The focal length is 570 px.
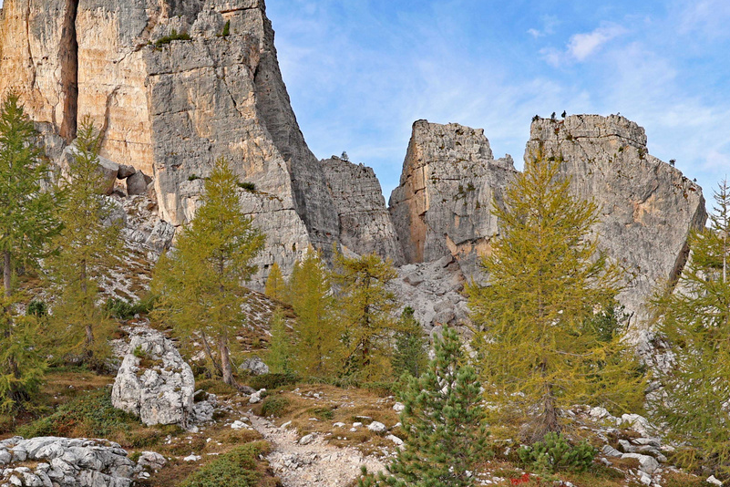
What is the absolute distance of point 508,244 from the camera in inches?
868

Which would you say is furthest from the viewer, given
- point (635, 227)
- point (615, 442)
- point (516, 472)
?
point (635, 227)

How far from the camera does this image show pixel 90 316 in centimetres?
2818

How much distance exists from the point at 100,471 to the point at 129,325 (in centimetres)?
2906

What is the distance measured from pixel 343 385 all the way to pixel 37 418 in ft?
57.7

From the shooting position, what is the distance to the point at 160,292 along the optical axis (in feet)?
93.6

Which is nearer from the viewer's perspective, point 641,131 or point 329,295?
point 329,295

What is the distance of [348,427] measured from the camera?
2184 centimetres

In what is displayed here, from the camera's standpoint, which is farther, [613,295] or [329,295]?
[329,295]

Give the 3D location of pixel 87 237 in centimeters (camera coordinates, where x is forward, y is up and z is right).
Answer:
(3026, 30, -1612)

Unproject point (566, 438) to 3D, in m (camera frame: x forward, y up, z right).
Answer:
(21.02, -6.65, 6.36)

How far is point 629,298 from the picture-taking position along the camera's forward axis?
8081cm

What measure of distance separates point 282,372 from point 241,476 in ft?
56.1

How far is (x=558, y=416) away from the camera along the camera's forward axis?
22245mm

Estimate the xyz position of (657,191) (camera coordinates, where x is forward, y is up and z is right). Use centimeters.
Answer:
(8571, 638, 3613)

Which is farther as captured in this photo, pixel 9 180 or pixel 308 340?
pixel 308 340

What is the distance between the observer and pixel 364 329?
33.3m

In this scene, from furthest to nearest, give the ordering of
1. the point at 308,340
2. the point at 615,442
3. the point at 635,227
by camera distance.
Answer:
the point at 635,227
the point at 308,340
the point at 615,442

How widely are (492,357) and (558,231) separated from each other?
5028 millimetres

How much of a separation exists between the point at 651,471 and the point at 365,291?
15885 millimetres

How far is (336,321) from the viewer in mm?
34496

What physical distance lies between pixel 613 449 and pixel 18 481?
67.5 ft

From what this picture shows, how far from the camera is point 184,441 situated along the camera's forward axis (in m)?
19.7
